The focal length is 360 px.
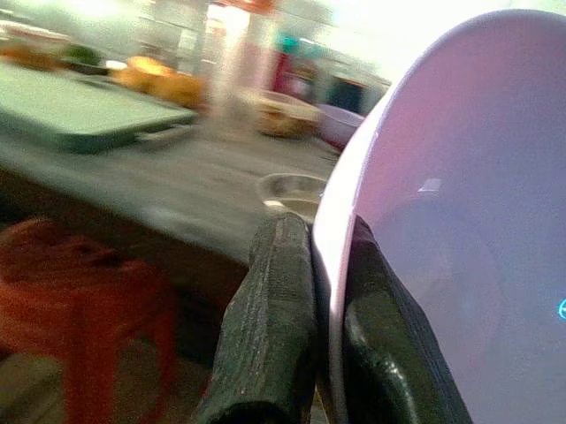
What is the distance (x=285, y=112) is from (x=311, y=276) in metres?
0.625

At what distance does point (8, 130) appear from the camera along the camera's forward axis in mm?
374

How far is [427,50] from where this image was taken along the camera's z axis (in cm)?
7.7

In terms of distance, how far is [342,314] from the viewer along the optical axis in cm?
6.1

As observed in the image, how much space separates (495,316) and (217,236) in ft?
0.691

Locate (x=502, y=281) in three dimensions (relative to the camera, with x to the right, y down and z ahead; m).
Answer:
(0.092, 0.031, 0.148)

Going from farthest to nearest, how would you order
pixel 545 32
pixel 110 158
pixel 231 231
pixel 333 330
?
1. pixel 110 158
2. pixel 231 231
3. pixel 545 32
4. pixel 333 330

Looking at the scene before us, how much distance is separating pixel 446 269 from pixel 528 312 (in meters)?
0.043

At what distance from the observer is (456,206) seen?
0.143 m

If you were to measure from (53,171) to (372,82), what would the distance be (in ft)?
2.455

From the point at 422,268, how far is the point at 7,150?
0.382m

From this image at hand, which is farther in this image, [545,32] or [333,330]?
[545,32]

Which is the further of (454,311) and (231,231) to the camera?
(231,231)

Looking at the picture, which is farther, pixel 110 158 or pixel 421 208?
pixel 110 158

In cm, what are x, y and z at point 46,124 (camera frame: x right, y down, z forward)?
(-24.7, -8.8, 37.1)

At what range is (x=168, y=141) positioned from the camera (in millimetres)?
480

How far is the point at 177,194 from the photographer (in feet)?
1.143

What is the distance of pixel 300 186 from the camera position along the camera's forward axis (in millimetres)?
399

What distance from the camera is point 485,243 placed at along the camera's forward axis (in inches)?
5.78

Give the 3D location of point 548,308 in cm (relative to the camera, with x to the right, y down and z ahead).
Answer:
(10.9, 4.1, 14.6)

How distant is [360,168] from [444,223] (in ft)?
0.298

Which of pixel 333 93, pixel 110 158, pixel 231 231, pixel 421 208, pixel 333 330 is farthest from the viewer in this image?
pixel 333 93

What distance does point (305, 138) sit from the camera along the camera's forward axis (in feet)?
2.434
